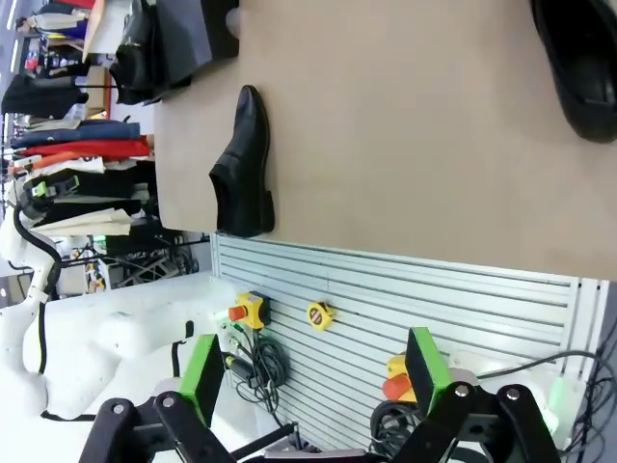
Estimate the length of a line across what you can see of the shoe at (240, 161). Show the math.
Real size ≈ 8.8 cm
Edges: (216, 163), (266, 160)
Size in pixels = √((266 - 216)² + (163 - 160)²) = 50 px
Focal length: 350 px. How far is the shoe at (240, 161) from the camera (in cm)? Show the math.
Depth = focal length · real size / size in pixels = 350 · 8.8 / 50 = 61.6 cm
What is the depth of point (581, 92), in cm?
19.0
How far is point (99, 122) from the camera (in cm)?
153.4
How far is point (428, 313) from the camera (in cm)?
57.2
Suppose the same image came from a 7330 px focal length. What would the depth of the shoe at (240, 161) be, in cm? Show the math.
Depth = focal length · real size / size in pixels = 7330 · 8.8 / 50 = 1290.1 cm
